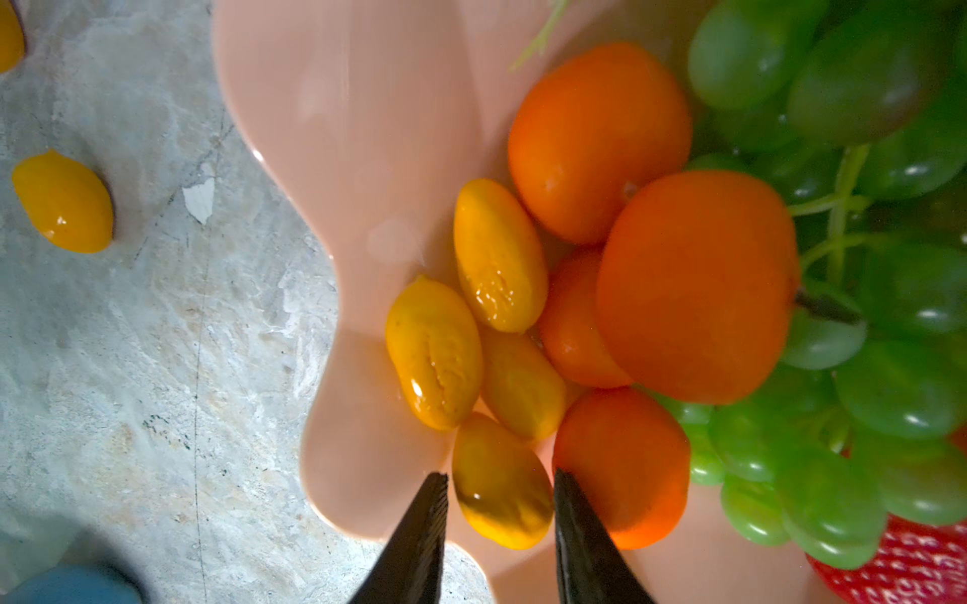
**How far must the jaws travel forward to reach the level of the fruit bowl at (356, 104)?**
18 mm

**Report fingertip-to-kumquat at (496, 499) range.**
4 mm

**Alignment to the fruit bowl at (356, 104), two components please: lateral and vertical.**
29 mm left; 90 mm up

